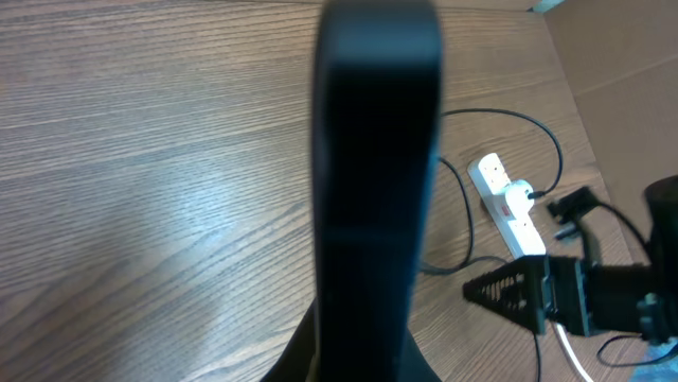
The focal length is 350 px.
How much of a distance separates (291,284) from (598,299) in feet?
0.94

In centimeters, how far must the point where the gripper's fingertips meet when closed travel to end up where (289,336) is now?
30.1

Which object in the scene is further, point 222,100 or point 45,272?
point 222,100

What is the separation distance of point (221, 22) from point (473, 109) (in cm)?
42.5

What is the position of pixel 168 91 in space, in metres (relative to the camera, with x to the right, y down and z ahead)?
(-0.176, -0.103, 0.353)

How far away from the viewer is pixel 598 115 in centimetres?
77.7

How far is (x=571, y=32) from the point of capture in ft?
2.55

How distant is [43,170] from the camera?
0.29m

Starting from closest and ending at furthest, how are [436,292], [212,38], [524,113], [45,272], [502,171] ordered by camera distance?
[45,272]
[212,38]
[436,292]
[502,171]
[524,113]

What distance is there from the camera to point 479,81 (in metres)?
0.63

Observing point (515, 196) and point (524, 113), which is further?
point (524, 113)

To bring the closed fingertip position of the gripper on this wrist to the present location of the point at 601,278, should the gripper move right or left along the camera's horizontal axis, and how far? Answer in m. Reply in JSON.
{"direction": "right", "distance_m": 0.224}

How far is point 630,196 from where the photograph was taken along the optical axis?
2.519ft

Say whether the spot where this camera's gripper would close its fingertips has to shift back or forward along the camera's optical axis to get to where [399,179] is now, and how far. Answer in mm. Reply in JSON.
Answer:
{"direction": "back", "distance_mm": 51}

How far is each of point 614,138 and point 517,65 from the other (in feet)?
0.96

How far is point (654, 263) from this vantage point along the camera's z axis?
269 millimetres

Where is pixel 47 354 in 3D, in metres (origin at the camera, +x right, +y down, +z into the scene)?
(-0.231, 0.128, 0.269)

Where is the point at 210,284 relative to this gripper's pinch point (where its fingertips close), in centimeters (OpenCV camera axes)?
(-12.7, 5.8, 24.2)

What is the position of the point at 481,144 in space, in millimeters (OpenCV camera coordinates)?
(244, -81, 594)

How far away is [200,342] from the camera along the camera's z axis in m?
0.32

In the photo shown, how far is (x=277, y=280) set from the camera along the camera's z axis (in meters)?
0.37

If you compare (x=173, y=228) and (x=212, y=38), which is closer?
(x=173, y=228)

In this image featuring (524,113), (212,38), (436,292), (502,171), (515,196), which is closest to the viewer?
(212,38)

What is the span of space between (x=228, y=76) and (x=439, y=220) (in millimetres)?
344

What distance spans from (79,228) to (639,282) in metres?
0.47

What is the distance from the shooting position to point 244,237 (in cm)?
36.2

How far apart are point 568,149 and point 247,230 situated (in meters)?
0.72
